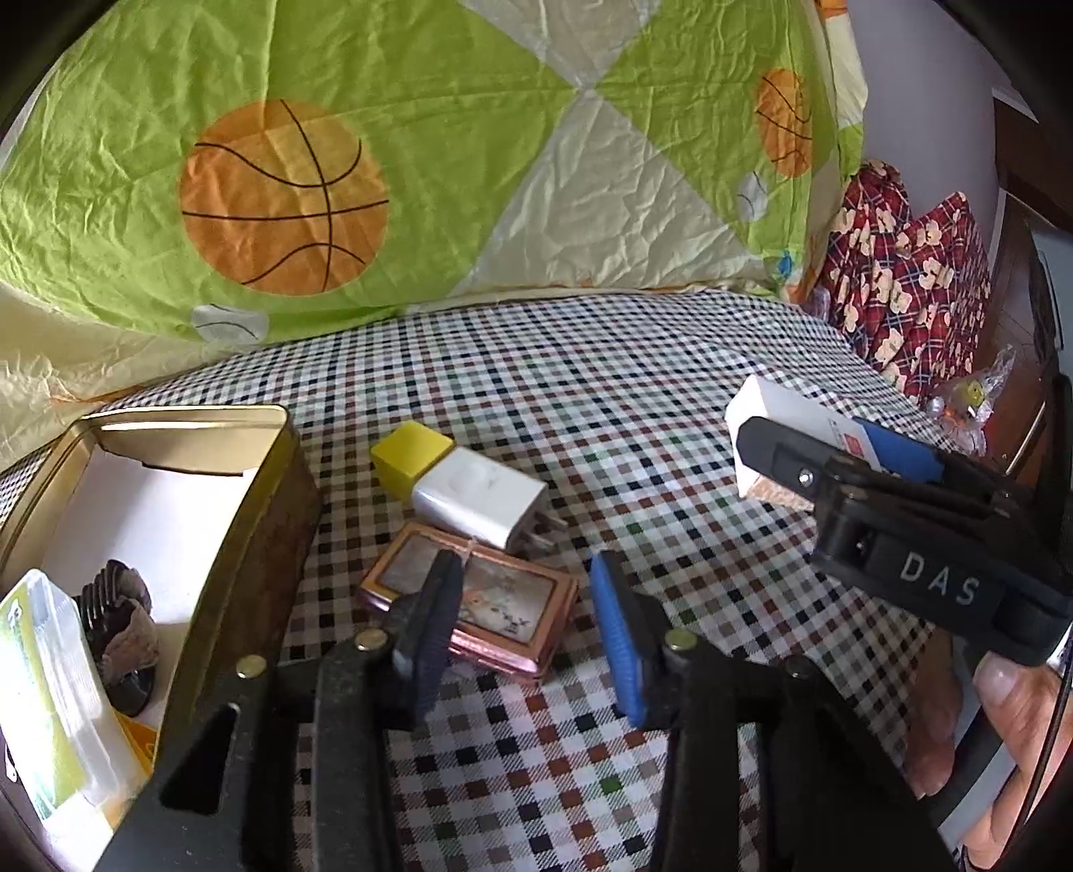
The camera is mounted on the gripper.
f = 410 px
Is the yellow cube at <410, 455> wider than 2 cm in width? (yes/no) yes
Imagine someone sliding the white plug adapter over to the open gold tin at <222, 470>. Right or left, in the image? left
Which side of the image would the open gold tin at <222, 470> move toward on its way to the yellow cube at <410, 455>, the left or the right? right
